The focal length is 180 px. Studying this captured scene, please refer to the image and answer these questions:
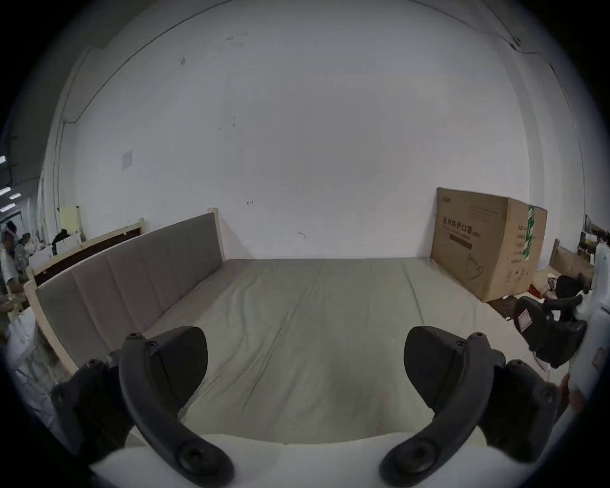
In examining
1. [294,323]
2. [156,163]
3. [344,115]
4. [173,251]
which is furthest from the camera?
[156,163]

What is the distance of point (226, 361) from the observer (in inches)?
17.06

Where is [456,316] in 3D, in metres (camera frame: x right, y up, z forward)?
(0.596, -0.285, 0.513)

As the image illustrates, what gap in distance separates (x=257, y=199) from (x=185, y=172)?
636mm

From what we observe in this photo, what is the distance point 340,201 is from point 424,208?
58.7 centimetres

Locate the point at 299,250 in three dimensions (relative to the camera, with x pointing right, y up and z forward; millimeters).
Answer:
(-41, -39, 1187)

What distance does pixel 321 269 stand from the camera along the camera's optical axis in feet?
3.351

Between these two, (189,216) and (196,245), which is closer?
(196,245)

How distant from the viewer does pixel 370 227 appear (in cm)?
109.9

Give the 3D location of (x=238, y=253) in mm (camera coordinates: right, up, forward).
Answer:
(-481, -63, 1236)

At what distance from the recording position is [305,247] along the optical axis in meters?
1.176

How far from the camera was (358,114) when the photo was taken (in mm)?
883

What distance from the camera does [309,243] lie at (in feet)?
3.824

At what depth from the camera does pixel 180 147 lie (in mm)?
1019

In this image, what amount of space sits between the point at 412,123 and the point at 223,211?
1396 mm

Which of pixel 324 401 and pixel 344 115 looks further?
pixel 344 115

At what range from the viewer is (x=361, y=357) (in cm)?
44.1

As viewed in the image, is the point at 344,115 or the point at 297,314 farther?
the point at 344,115

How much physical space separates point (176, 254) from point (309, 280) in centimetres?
68.9

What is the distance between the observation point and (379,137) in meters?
0.917

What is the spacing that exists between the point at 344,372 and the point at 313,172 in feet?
3.280

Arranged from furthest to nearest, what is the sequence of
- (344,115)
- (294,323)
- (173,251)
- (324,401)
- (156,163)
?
(156,163)
(344,115)
(173,251)
(294,323)
(324,401)

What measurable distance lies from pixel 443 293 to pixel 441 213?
0.574 meters
